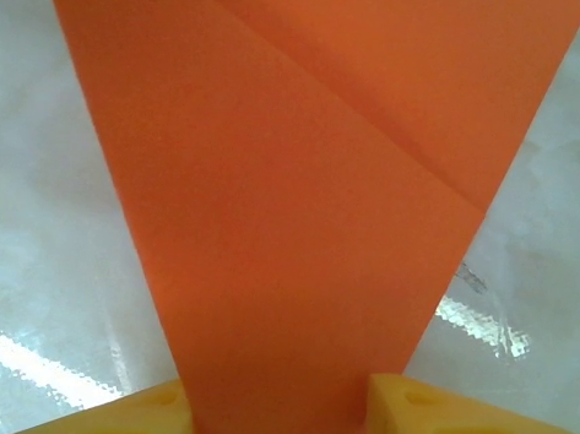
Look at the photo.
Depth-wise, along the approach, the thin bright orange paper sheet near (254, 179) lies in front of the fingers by 0.7 cm.
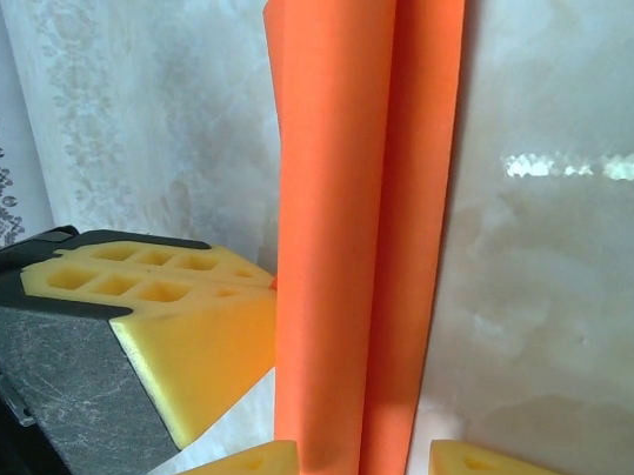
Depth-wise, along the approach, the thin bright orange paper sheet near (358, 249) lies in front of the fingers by 0.6 cm.
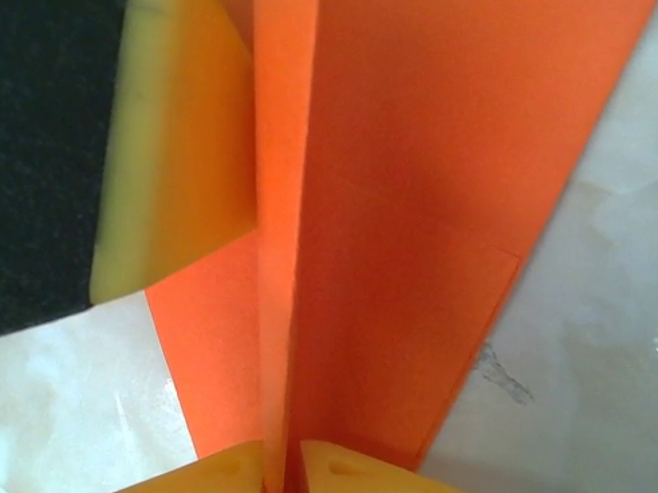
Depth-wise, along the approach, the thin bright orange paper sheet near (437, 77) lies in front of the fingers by 2.2 cm.
